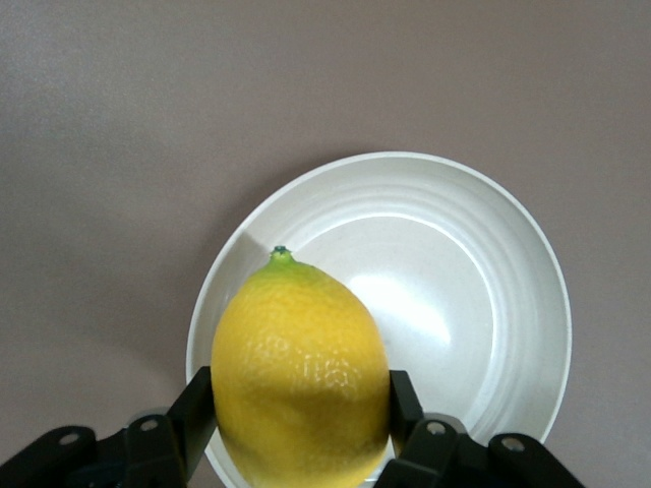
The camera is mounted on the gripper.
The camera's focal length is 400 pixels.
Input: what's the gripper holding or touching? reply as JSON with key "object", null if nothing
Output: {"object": "lemon"}
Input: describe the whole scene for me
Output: A yellow lemon with a greenish stem end sits between two black gripper fingers. Behind it is a round white plate on a plain grey-brown surface. Light reflects off the middle of the plate, and nothing else is on the surface in view.
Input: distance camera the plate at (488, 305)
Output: about 22 centimeters
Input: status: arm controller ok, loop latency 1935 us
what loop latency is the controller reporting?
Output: The reported loop latency is 1935 us.
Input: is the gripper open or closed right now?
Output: Partly open, closed around an object
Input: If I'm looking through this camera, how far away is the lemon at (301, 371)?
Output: about 13 centimeters
